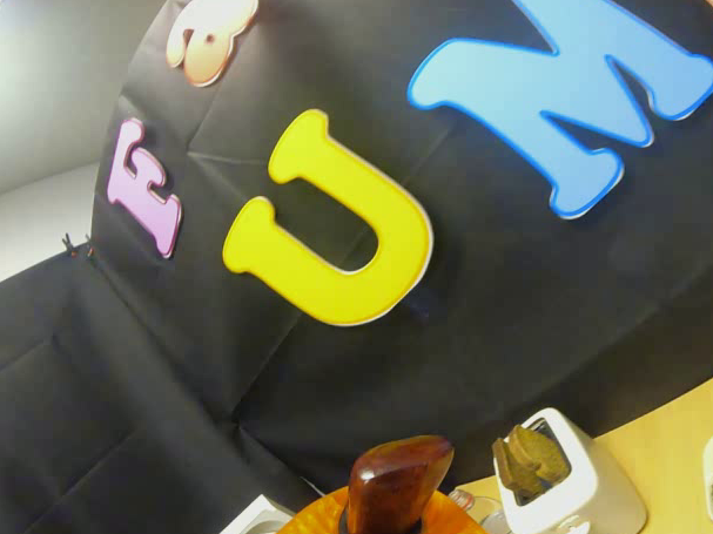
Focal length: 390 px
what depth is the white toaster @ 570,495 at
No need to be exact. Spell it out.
twenty-eight centimetres
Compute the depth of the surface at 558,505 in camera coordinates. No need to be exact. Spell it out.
twenty-eight centimetres
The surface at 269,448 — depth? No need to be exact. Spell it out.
seventy-six centimetres
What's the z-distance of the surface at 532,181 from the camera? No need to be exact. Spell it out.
forty-one centimetres
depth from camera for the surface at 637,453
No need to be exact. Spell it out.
thirty-eight centimetres
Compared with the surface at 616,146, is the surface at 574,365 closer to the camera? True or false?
false
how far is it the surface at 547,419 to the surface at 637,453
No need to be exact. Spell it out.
eighteen centimetres
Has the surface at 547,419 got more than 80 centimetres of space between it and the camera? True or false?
false
